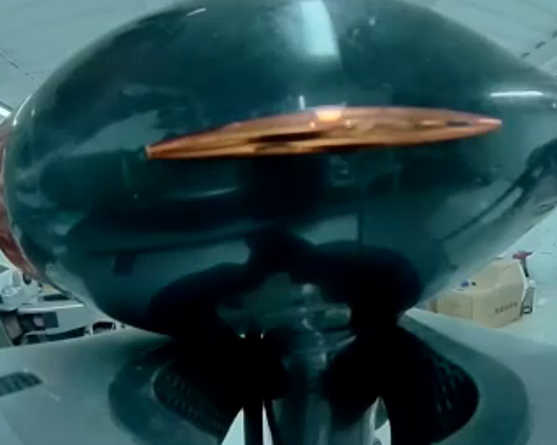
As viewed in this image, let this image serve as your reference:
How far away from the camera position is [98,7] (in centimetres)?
141.6

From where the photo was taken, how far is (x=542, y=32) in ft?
4.54

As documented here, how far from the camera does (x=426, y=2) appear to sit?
1315 millimetres

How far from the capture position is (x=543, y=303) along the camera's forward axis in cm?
223.8
